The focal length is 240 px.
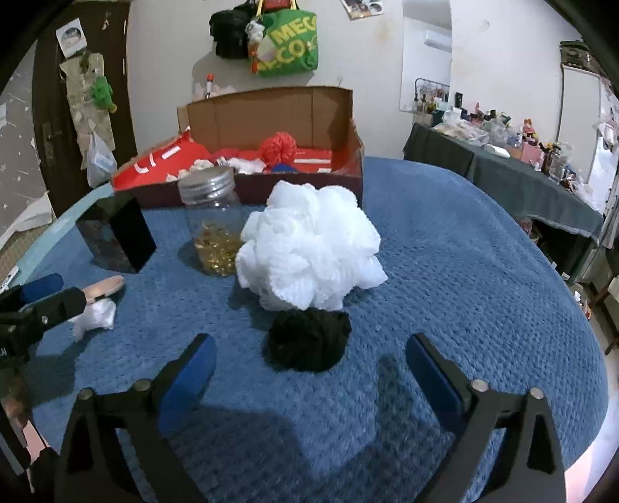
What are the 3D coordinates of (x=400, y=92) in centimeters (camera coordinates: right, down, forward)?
(48.7, -94.3, 94.1)

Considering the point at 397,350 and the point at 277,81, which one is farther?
the point at 277,81

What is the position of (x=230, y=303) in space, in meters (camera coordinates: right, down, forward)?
(-0.055, 0.024, 0.156)

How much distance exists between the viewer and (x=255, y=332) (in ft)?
0.456

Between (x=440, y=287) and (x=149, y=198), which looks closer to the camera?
(x=440, y=287)

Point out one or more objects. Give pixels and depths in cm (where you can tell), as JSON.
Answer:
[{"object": "black scrunchie", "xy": [307, 340], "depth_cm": 10.9}, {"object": "white mesh pouf", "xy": [309, 247]}, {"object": "glass jar", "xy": [210, 220]}]

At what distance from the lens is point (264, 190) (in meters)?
0.242

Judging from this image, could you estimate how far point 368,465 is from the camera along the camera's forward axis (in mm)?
79

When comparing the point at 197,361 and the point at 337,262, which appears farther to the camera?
the point at 337,262

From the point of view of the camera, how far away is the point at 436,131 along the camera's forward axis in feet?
2.609

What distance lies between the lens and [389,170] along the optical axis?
1.223 feet

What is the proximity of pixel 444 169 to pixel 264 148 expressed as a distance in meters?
0.367

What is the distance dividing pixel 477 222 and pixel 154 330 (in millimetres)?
354

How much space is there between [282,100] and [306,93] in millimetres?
49

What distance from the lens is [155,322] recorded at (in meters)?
0.140

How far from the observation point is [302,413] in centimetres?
10.1

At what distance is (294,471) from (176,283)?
15.7 centimetres

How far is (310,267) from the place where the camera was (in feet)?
0.388
